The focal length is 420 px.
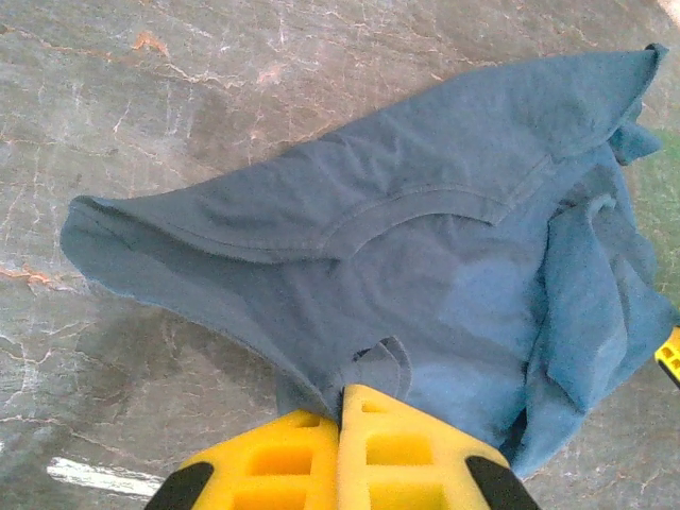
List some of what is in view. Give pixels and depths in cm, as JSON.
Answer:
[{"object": "navy cloth", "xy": [425, 244], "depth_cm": 30.8}]

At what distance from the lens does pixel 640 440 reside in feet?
1.45

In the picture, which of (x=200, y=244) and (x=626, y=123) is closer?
(x=200, y=244)

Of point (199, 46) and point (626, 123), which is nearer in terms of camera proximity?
point (199, 46)

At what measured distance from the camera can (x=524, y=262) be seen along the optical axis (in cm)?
34.7

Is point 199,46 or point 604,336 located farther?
point 604,336

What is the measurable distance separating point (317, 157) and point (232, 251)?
8.7 cm

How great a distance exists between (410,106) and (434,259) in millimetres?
118

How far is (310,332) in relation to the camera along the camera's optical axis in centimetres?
25.9

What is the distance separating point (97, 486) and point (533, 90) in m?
0.42

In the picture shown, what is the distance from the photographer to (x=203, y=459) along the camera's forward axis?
0.220ft

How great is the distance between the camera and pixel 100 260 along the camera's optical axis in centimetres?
19.9

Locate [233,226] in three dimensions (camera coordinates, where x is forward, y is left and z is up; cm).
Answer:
(24.6, 6.0, 1.7)

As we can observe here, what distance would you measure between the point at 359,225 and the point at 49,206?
0.18m

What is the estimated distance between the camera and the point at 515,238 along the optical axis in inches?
13.66

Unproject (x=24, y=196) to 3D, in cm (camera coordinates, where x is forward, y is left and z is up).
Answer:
(21.7, 16.2, 3.1)

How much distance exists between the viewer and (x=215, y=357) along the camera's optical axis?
254 mm

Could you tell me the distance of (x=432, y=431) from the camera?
0.07 metres
